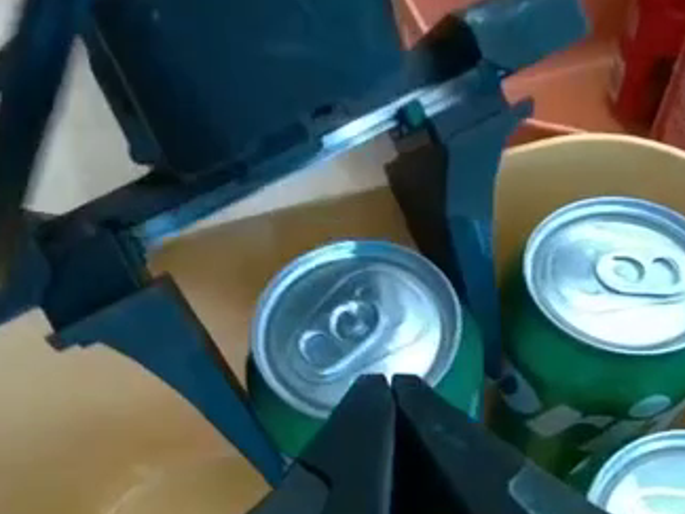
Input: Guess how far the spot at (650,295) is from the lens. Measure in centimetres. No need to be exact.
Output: 19
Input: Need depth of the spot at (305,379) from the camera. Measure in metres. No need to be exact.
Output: 0.17
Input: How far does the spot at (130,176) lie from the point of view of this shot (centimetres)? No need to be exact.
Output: 42
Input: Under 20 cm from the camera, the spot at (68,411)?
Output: no
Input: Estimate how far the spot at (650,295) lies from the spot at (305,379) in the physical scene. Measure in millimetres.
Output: 98
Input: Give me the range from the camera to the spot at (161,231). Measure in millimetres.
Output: 176
